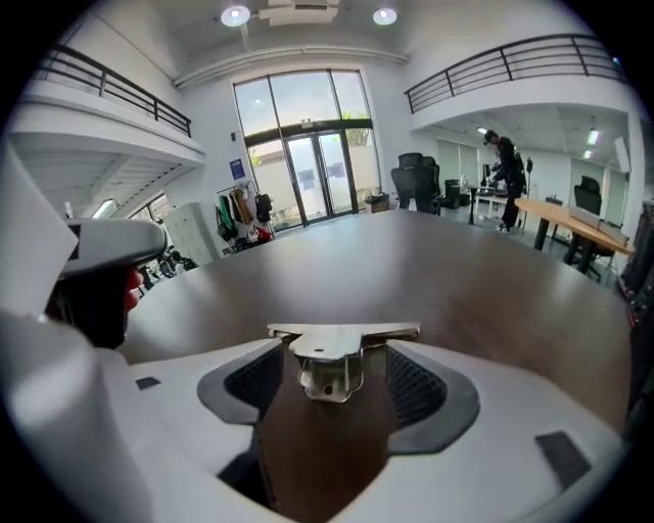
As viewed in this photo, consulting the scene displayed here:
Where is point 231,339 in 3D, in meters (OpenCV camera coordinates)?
(-0.155, 0.117, 0.203)

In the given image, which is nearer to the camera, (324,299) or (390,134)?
(324,299)

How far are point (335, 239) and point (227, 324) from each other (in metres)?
0.328

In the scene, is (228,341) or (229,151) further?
(229,151)

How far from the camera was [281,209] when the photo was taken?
3943mm

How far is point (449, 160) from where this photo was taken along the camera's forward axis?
4152 millimetres

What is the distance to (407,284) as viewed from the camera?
0.236 metres

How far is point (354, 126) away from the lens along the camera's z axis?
3379mm

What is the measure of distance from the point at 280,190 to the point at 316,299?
13.864ft

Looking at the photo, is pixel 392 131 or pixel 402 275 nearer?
pixel 402 275

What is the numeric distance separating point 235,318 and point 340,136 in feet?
15.945

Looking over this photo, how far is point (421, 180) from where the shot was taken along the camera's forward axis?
1.441 metres

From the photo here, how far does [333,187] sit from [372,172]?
1310 millimetres

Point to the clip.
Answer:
(338, 358)

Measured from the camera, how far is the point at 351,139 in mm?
3564

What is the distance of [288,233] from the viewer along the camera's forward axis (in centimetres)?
401.1

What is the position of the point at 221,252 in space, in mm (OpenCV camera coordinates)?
(-2894, -320, 3579)

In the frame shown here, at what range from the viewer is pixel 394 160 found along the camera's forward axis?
382.6cm
